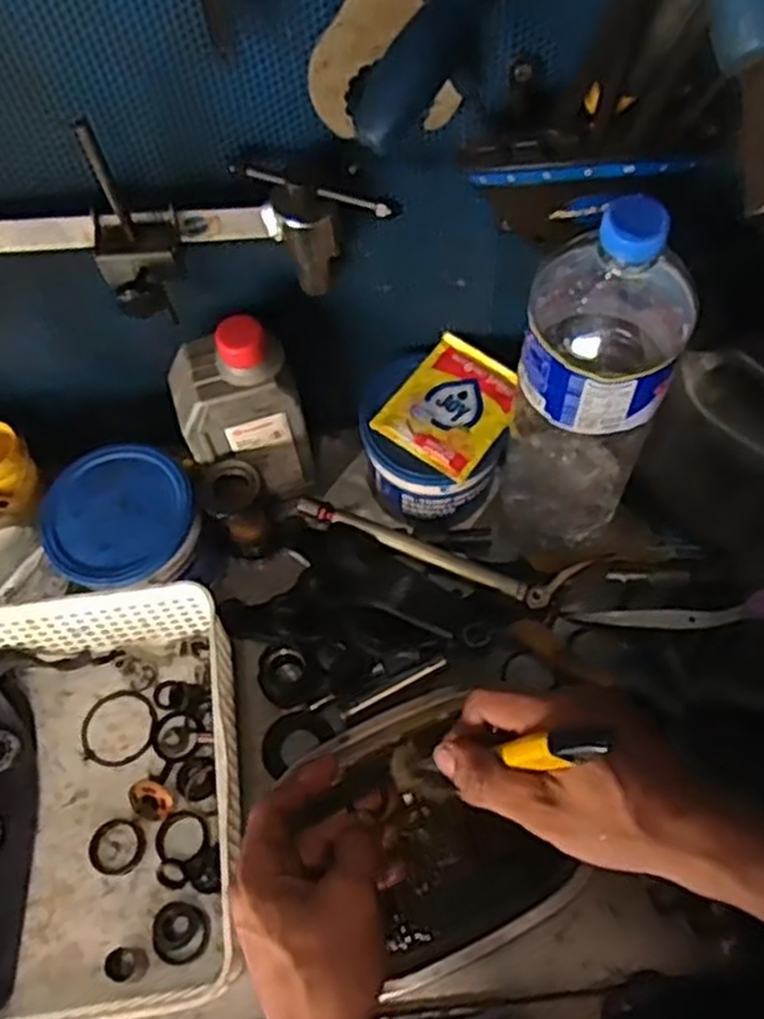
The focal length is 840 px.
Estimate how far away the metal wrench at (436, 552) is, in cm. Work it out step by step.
Edges: (298, 501), (546, 601)
Actual span parallel to the image plane ≈ 19.9 cm
Span in the image = sqrt((546 - 298)^2 + (601 - 501)^2) = 267 px
Distance = focal length * actual span / span in the image = 840 * 19.9 / 267 = 62.6 cm
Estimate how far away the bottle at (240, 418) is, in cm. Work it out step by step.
Edges: (234, 314), (284, 499)
Actual span parallel to the image plane ≈ 13.5 cm
Span in the image = sqrt((284 - 234)^2 + (499 - 314)^2) = 192 px
Distance = focal length * actual span / span in the image = 840 * 13.5 / 192 = 59.1 cm
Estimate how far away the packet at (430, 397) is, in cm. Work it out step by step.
Edges: (493, 358), (415, 458)
Actual span parallel to the image plane ≈ 9.0 cm
Span in the image = sqrt((493 - 415)^2 + (458 - 358)^2) = 127 px
Distance = focal length * actual span / span in the image = 840 * 9.0 / 127 = 59.5 cm
